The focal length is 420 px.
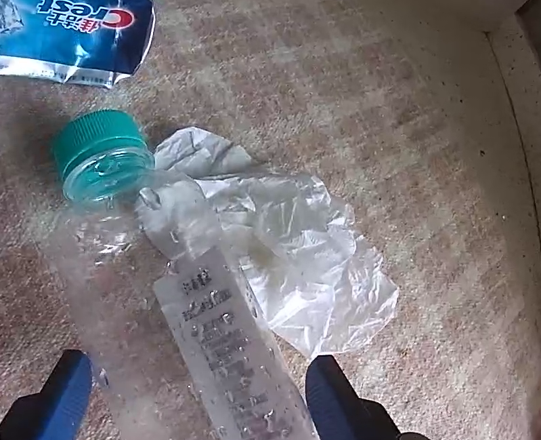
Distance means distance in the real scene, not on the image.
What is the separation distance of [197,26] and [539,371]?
1.033 ft

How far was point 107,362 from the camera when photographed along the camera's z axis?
0.431 ft

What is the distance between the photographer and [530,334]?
0.247m

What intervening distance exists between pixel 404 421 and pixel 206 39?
210mm

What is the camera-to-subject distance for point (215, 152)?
0.170m

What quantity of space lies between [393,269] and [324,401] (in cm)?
11.6

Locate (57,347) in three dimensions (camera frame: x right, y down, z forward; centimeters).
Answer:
(-7.2, 4.4, 12.5)

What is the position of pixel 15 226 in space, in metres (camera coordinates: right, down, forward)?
(-0.092, 0.001, 0.132)

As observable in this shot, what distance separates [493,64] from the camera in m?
0.362

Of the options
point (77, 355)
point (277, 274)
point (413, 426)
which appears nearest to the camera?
point (77, 355)

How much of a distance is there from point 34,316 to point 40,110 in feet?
0.280

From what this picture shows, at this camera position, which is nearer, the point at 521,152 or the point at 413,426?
the point at 413,426

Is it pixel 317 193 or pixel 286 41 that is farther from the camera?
pixel 286 41

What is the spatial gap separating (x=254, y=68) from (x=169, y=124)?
0.060 meters

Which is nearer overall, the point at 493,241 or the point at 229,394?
the point at 229,394

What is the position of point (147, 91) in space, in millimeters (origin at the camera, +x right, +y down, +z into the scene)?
(-53, -58, 174)

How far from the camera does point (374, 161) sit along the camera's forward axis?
0.220 m

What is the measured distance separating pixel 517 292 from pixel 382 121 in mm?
150

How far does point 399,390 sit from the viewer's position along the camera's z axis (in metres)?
0.182

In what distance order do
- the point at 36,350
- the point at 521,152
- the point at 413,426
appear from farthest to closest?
the point at 521,152 → the point at 413,426 → the point at 36,350

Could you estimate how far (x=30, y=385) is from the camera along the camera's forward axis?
116 mm

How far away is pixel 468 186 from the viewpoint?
248mm

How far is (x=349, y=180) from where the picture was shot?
0.207m
